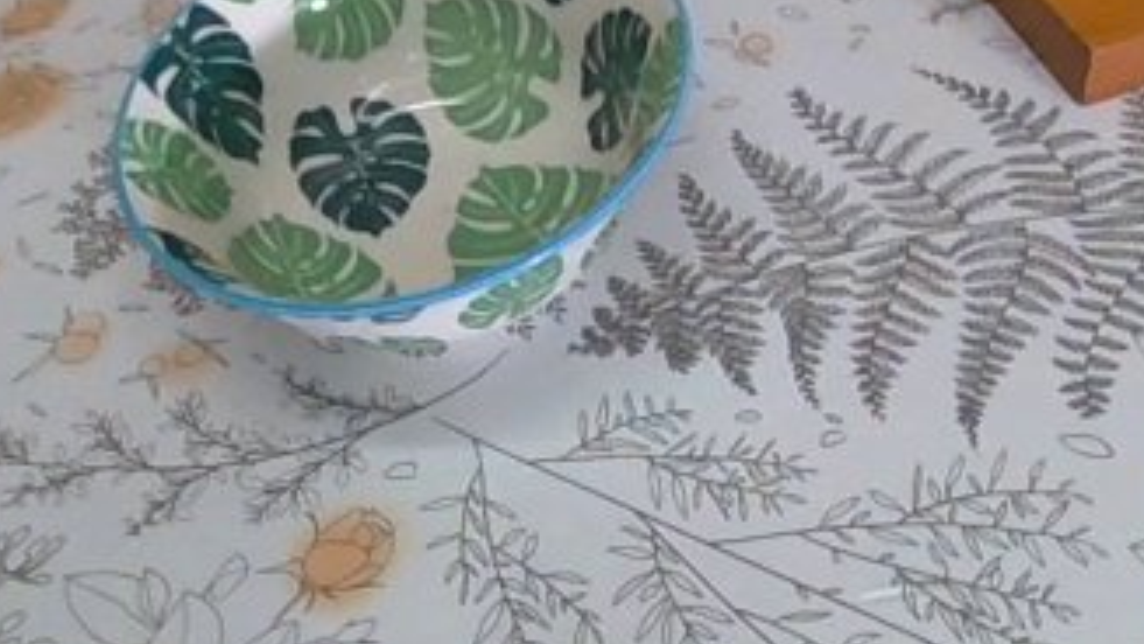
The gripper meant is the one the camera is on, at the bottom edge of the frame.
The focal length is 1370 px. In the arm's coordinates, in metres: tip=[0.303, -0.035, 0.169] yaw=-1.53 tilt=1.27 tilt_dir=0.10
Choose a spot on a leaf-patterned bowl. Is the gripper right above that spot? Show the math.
Leaf-patterned bowl: pixel (404, 96)
Where the gripper would land: below the image
Offset right in the image: about -0.045 m
Offset up in the image: about 0.208 m
Image right, in the arm's axes = (cos(yaw), sin(yaw)) = (cos(-1.53), sin(-1.53)) = (0.041, -0.999)
Image up, in the arm's axes = (-sin(yaw), cos(yaw)) = (0.999, 0.041)
Move = offset right * image right + offset up * image up = -0.045 * (0.041, -0.999) + 0.208 * (0.999, 0.041) = (0.206, 0.053) m
Goal = tip + move = (0.303, -0.035) + (0.206, 0.053) = (0.509, 0.018) m
Length of the move = sqrt(0.206^2 + 0.053^2) = 0.213 m
Lined up (within 0.02 m)? 0.213 >= 0.02, so no
